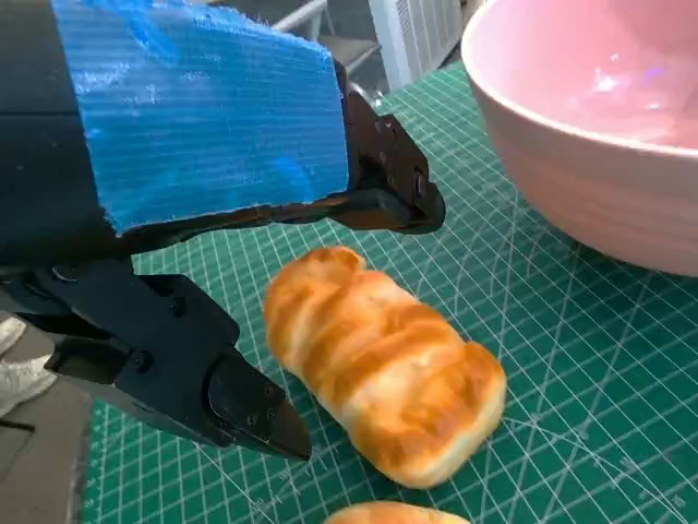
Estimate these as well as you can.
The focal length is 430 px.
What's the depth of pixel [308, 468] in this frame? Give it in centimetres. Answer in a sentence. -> The estimated depth of pixel [308, 468] from the camera is 17.6 cm.
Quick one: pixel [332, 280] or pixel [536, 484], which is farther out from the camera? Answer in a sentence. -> Of pixel [536, 484] and pixel [332, 280], the more remote from the camera is pixel [332, 280].
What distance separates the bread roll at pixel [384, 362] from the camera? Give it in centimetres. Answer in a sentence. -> The bread roll at pixel [384, 362] has a depth from the camera of 15.2 cm.
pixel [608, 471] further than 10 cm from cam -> yes
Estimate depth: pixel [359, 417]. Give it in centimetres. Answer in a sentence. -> Judging by eye, pixel [359, 417] is 15.0 cm from the camera.
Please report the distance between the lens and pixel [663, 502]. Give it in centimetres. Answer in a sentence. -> The image puts pixel [663, 502] at a depth of 13.4 cm.
